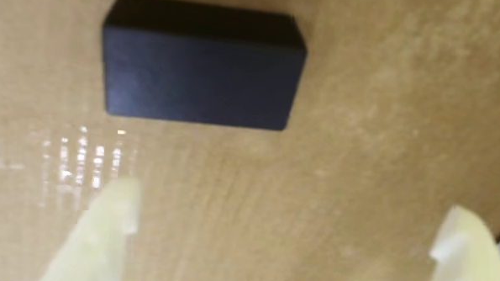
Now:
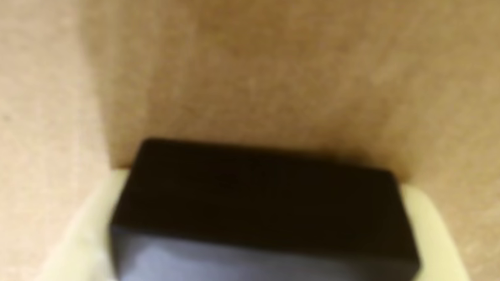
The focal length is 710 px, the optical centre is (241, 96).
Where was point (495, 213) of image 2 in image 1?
[381, 75]
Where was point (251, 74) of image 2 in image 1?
out of view
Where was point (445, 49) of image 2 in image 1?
out of view
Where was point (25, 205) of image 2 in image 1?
[34, 57]
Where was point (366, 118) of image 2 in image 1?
out of view
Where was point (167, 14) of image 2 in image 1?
out of view
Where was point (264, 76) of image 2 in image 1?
out of view
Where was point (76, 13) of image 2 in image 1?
out of view
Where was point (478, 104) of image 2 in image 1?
out of view
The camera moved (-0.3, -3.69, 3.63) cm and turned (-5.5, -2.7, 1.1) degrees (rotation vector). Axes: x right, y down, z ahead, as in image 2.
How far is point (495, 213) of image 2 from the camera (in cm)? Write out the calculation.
Same point in image 1: (381, 75)
Lens distortion: small
With the camera's turn undone = (381, 75) rotated by (5.5, 2.7, -1.1) degrees = (416, 3)
Disparity in y = 3 - 213 = -210 px
Pixels from centre = 3 - 96 = -93 px
Depth = (focal length * move down - pixels from centre * move ahead) / disparity = (710 * (-3.69) - (-93) * 3.63) / (-210) = (-2619.9 - (-337.59)) / (-210) = -2282.31 / (-210) = 10.9 cm
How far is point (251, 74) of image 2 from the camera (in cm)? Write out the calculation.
Same point in image 1: out of view, so can't triangulate
Estimated depth: about 8.8 cm
